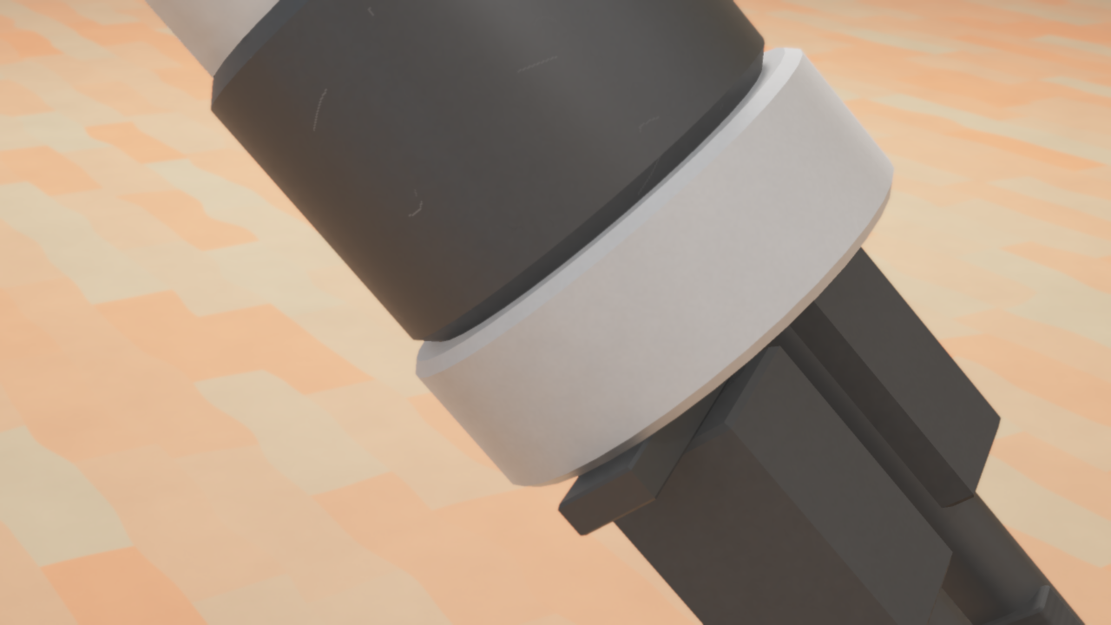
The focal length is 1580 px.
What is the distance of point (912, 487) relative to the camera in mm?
256

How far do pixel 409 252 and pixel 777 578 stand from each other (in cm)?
7.1

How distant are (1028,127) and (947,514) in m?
1.23

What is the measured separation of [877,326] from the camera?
0.26m

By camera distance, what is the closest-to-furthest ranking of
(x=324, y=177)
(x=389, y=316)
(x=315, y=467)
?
(x=324, y=177)
(x=315, y=467)
(x=389, y=316)

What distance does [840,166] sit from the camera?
0.724 feet

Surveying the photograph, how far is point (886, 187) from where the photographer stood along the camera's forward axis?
22.7 centimetres

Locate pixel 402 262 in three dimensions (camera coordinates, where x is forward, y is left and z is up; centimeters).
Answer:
(22.1, 2.2, 0.7)

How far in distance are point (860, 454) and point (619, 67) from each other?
0.233 ft

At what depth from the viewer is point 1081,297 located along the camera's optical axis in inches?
39.18

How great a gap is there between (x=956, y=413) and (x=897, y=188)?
38.78 inches

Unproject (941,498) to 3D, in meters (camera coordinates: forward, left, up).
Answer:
(0.256, -0.063, -0.030)

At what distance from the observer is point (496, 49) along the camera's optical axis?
0.676 feet

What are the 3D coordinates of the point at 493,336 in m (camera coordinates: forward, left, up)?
(0.216, 0.009, -0.003)

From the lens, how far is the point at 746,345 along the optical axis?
210mm

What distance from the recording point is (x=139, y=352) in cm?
87.5

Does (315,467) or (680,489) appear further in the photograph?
(315,467)

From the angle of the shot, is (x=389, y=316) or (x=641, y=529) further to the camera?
(x=389, y=316)

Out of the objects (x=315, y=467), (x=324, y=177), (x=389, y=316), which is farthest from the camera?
(x=389, y=316)

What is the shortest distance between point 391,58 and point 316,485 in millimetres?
543

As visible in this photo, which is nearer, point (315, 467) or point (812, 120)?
point (812, 120)

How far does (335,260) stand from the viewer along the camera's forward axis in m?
1.03

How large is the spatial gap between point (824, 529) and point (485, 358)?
5.4cm
